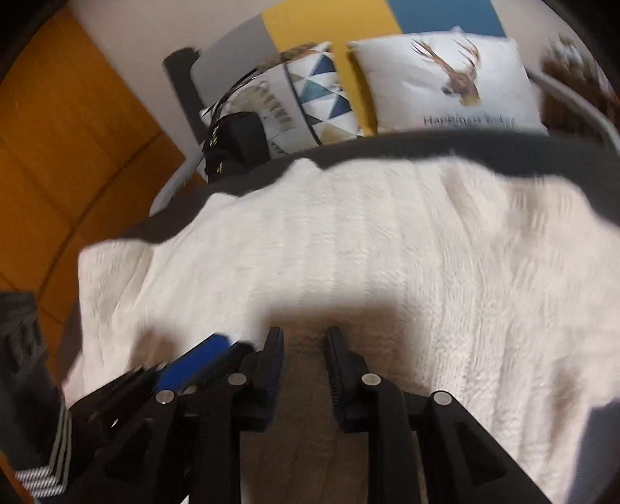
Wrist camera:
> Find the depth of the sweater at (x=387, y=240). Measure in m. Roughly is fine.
Close to 0.14 m.
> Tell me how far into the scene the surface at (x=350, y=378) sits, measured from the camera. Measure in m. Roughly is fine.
About 0.08 m.
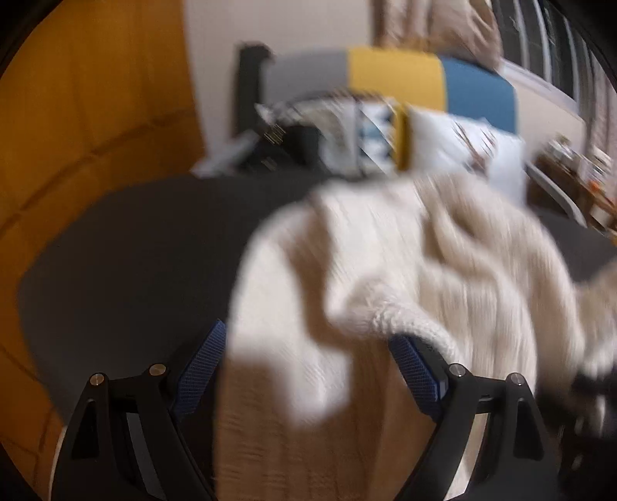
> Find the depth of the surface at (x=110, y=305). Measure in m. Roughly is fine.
Close to 0.24 m.
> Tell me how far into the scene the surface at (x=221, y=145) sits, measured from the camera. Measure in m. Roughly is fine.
About 1.31 m.
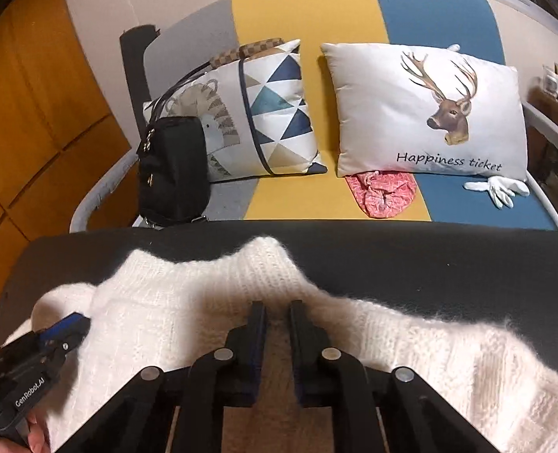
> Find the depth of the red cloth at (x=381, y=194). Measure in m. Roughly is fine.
Close to 0.45 m.
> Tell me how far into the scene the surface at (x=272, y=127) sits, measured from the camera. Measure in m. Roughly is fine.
About 0.50 m.
